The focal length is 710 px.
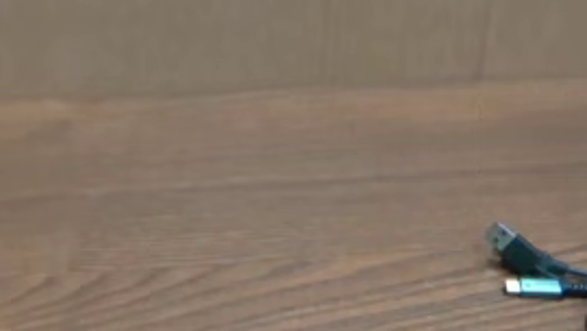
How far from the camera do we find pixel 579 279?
407 mm

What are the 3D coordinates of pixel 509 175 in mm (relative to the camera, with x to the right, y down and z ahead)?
(149, 7, 511)

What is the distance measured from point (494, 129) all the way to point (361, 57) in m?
0.135

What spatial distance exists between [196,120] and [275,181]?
0.376ft

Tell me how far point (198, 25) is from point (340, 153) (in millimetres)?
171

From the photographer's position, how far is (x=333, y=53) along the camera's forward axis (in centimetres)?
63.3

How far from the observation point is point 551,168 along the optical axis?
524mm

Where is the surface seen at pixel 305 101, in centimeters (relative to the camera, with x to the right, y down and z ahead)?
(0.8, -5.4, 61.0)

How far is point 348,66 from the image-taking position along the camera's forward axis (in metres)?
0.641

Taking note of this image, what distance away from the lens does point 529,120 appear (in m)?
0.594

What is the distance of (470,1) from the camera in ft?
2.090

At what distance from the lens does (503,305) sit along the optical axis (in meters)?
0.385

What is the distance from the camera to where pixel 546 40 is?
66.9 cm

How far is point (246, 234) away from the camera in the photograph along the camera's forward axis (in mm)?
432

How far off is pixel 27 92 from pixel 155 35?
0.399 ft

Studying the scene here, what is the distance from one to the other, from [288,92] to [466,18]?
6.70 inches

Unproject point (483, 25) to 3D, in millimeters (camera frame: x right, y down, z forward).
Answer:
(166, -124, 649)
